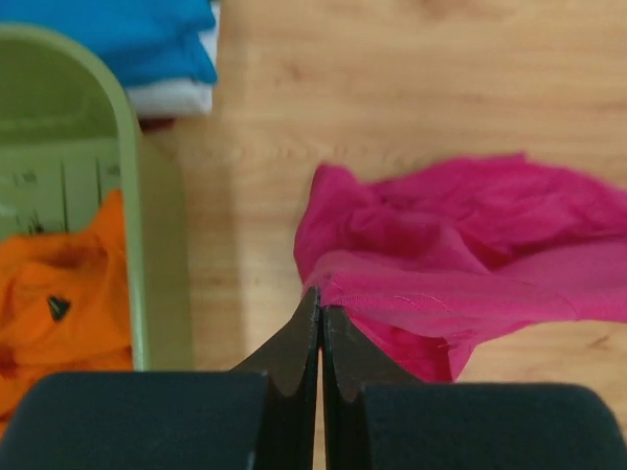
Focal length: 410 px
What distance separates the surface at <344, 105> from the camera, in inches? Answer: 16.1 in
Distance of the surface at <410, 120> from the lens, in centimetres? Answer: 40.7 cm
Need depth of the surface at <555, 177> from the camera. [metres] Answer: 0.377 m
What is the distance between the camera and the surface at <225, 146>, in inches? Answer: 15.9 in
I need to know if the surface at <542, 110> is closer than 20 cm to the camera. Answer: no
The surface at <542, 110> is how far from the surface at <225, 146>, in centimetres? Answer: 32.1 cm
